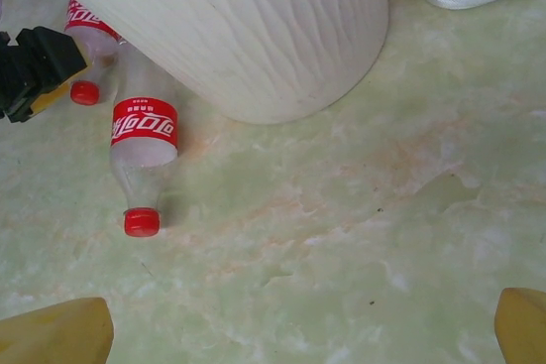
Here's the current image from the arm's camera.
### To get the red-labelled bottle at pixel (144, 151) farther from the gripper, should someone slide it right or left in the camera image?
left

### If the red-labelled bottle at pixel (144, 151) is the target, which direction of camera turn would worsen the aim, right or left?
right

